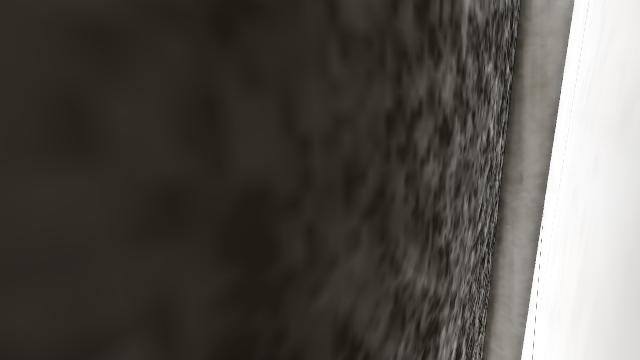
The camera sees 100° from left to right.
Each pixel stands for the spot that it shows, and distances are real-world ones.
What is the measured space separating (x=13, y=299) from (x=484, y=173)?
732 mm

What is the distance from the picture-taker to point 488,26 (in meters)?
0.49

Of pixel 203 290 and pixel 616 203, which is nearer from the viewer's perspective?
pixel 616 203

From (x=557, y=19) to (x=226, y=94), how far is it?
1.03 metres

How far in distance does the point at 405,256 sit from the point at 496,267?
91.5cm

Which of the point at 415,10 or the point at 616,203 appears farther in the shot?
the point at 415,10

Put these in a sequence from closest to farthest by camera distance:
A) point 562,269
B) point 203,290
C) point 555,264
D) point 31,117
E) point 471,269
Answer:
point 31,117 < point 203,290 < point 562,269 < point 555,264 < point 471,269

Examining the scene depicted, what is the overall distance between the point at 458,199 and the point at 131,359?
47.1cm

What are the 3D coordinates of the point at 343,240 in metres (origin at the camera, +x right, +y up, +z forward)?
(0.017, -0.043, 0.193)

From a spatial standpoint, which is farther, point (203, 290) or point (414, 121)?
point (414, 121)

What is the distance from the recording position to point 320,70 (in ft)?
0.51

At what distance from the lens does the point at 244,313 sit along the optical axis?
0.13m

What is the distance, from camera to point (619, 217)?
7.0 centimetres

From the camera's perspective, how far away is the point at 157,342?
0.10m

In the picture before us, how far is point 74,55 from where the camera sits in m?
0.07

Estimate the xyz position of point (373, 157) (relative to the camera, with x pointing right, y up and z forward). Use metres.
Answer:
(0.042, 0.018, 0.214)

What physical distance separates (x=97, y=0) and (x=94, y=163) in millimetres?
47

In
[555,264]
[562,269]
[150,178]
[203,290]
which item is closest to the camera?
[150,178]

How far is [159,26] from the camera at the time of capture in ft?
0.30

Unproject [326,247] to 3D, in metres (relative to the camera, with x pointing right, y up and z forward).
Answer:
(0.004, -0.044, 0.178)

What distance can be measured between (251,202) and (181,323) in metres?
0.06

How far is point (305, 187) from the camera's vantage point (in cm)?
15.6

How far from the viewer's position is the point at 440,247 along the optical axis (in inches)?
15.81
